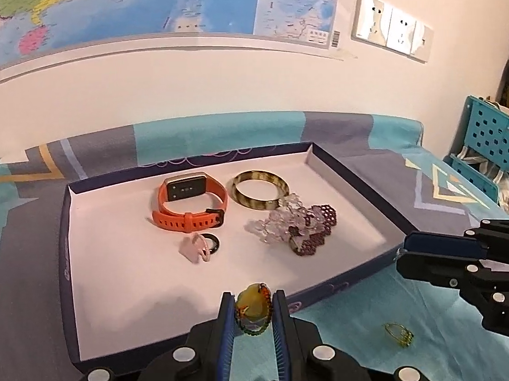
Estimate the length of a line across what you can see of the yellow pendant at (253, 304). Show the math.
Physical size: about 2.5 cm
Opposite edges: (253, 283), (253, 336)
Size in the image = 336 - 283 = 53 px
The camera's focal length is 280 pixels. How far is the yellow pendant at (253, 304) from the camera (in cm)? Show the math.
Distance from the camera = focal length * physical size / size in the image = 280 * 2.5 / 53 = 13.2 cm
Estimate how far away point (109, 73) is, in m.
0.262
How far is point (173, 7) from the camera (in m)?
0.243
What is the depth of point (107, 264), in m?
0.205
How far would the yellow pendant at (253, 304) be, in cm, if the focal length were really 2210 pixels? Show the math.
Distance from the camera = focal length * physical size / size in the image = 2210 * 2.5 / 53 = 104.2 cm
